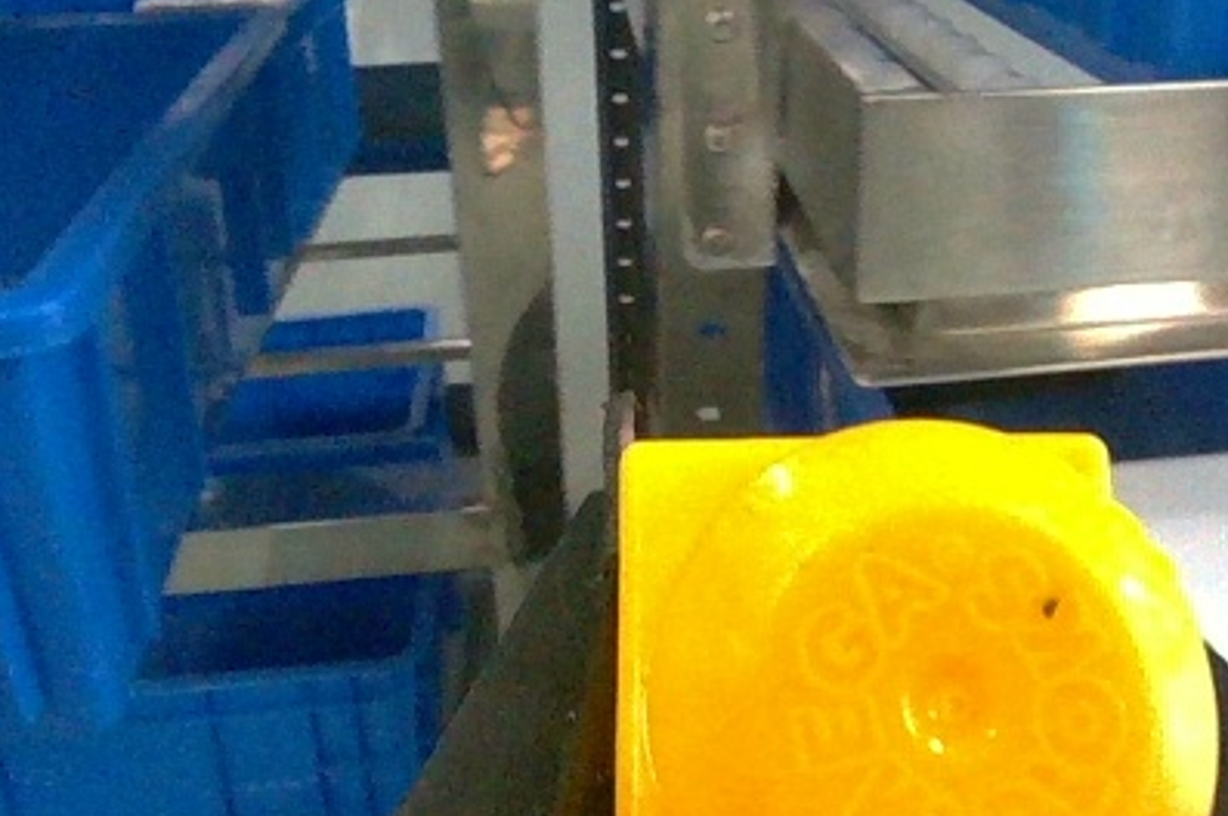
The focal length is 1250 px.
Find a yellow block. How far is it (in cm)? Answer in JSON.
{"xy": [917, 706], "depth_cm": 6.2}
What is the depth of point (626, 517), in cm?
8.0
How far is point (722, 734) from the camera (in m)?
0.062
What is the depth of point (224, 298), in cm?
60.5
